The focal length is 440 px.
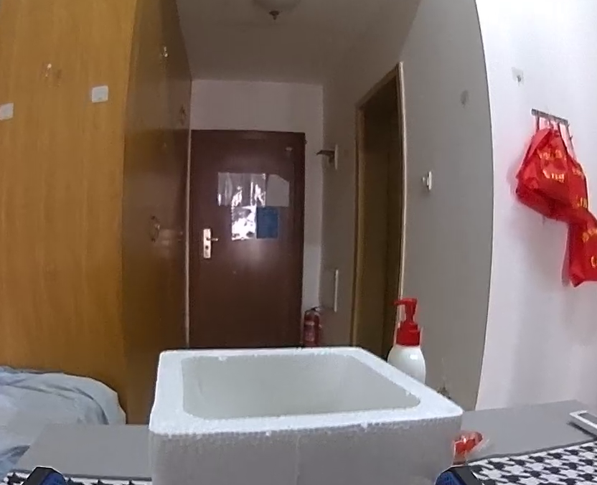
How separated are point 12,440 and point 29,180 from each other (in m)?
0.872

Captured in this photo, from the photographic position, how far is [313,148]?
407.4cm

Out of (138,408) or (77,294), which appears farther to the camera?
(138,408)

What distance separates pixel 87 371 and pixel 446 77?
6.124 ft

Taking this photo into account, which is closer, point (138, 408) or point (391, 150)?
point (138, 408)

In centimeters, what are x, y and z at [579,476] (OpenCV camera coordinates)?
(36.2, 26.0, 41.0)

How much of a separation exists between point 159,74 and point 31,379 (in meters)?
1.541

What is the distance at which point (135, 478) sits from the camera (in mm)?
403

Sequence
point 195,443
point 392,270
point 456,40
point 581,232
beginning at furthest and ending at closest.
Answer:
point 392,270 → point 456,40 → point 581,232 → point 195,443

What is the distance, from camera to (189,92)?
12.413ft

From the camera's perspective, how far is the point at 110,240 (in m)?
1.360

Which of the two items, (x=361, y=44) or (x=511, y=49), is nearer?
(x=511, y=49)

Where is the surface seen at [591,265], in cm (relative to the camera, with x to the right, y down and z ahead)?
(114.3, 1.9, 145.3)

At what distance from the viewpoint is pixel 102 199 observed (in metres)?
1.357

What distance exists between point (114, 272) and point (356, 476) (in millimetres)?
1317

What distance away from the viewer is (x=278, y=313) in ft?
13.136

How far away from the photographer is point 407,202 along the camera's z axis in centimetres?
223.3

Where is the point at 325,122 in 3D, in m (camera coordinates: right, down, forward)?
(0.263, -1.129, 4.026)

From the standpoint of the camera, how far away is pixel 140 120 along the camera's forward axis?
64.41 inches

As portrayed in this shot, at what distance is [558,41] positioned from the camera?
154.7cm

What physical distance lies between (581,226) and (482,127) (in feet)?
1.737

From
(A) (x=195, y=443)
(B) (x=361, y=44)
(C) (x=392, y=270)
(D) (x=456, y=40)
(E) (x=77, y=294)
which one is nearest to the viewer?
(A) (x=195, y=443)

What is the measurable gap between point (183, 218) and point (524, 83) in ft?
9.443
